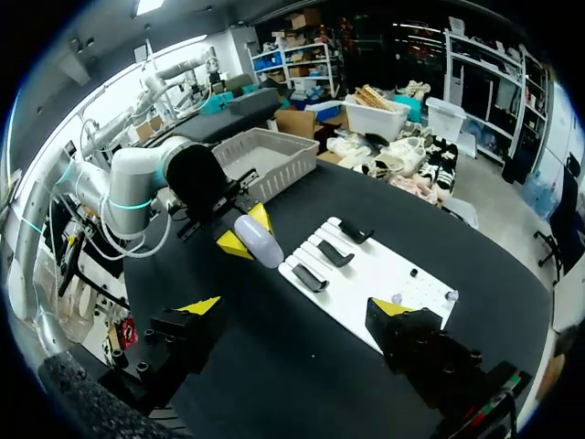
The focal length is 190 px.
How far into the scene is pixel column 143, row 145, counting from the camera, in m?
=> Looks like 1.949 m.
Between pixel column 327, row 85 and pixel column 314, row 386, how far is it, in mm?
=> Roughly 3941 mm in a straight line.
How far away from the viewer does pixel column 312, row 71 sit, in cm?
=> Depth: 279.2 cm.
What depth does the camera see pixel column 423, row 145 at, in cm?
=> Approximately 90.0 cm.
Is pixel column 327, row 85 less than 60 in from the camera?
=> no
